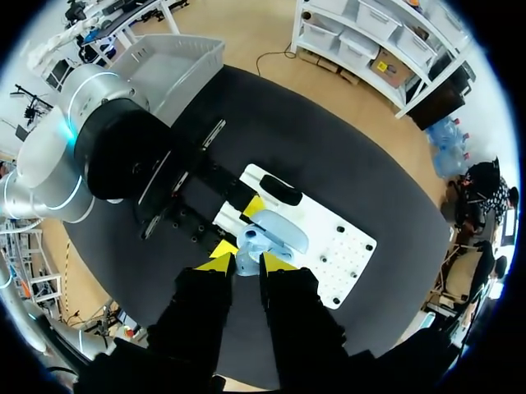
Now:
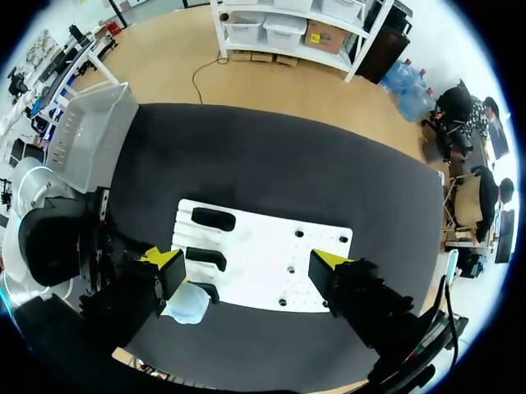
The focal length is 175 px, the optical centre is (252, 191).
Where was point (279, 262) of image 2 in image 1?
[316, 247]
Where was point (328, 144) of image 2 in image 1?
[380, 166]
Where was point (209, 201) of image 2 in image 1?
[275, 175]
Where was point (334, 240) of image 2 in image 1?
[362, 246]
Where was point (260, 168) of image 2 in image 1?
[326, 163]
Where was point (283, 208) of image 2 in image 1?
[334, 203]
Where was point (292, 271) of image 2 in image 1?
[324, 259]
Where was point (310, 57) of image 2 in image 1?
[371, 82]
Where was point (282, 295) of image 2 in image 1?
hidden
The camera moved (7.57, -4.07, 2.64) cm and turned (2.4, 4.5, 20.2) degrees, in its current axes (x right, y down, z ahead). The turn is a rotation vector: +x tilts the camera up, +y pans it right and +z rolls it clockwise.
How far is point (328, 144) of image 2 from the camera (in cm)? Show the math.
Same point in image 1: (380, 166)
Lens distortion: too large to triangulate
Depth by eye ≈ 29.0 cm
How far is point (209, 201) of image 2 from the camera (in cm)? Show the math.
Same point in image 1: (275, 175)
Lens distortion: small
Without the rotation = (275, 175) rotated by (-2.4, -4.5, -20.2) degrees = (256, 178)
Shift in x = 256 - 209 = 47 px
Pixels from centre = 256 - 252 = 4 px
Depth = (focal length × move right - pixels from centre × move ahead) / shift = (175 × 7.57 - 4 × 2.64) / 47 = (1324.75 - 10.56) / 47 = 1314.19 / 47 = 28.0 cm
